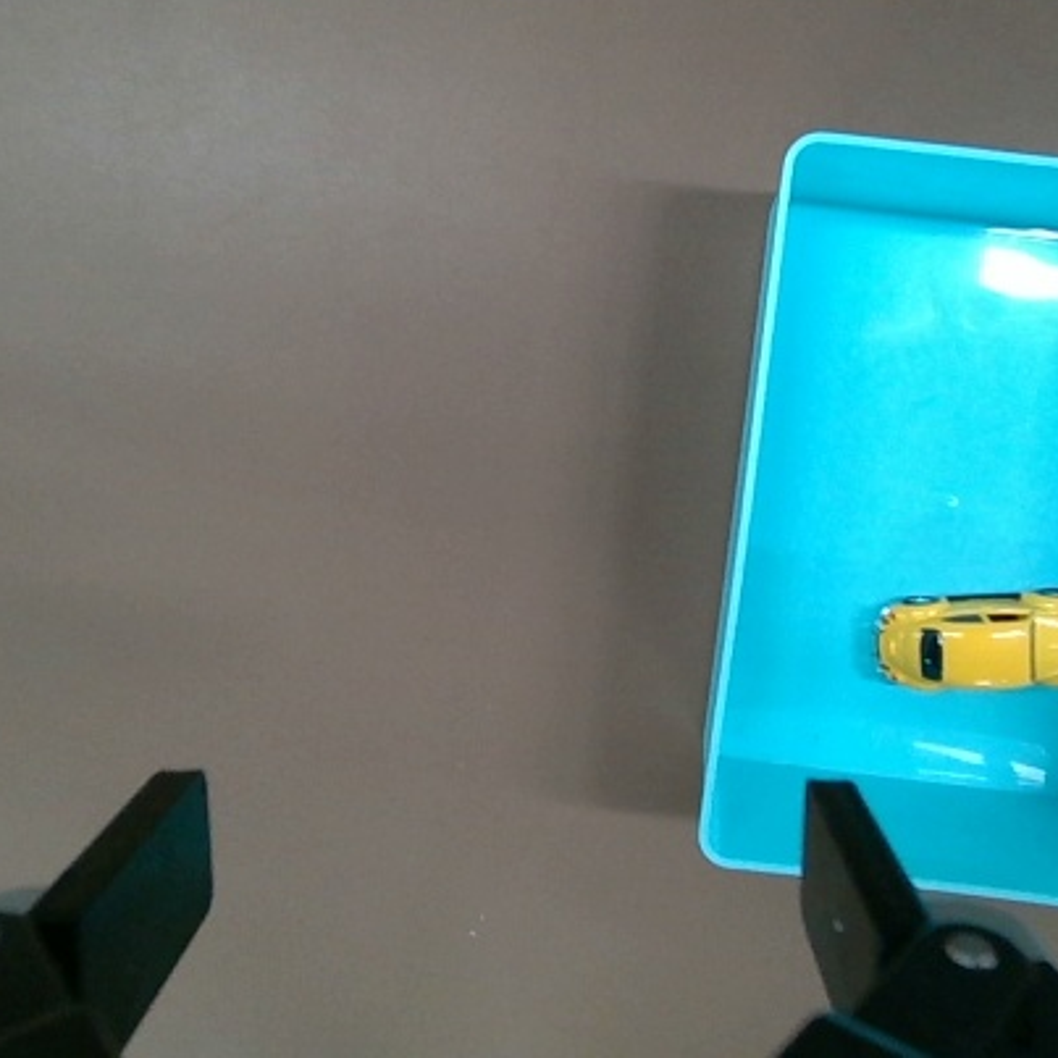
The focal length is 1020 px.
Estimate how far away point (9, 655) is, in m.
0.547
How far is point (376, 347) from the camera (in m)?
0.522
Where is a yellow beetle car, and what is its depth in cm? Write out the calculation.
Location: (938, 639)
Edges: (982, 594), (986, 688)
Size in the image = √((986 - 982)² + (688 - 594)²) = 94 px
True size ≈ 4.7 cm
Distance from the camera = focal length · true size / size in the image = 1020 · 4.7 / 94 = 51.0 cm
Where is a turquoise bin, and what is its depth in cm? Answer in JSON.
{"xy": [1043, 368], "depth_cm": 50.9}
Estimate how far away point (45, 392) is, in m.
0.532
